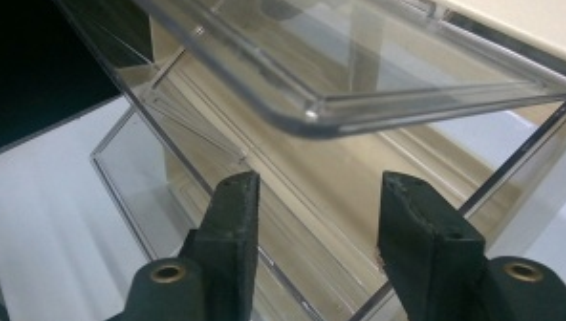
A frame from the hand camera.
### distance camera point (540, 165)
around 107 millimeters

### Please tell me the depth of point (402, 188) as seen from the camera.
around 95 millimeters

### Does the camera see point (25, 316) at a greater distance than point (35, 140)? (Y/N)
N

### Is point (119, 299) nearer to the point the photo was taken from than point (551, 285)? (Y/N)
N

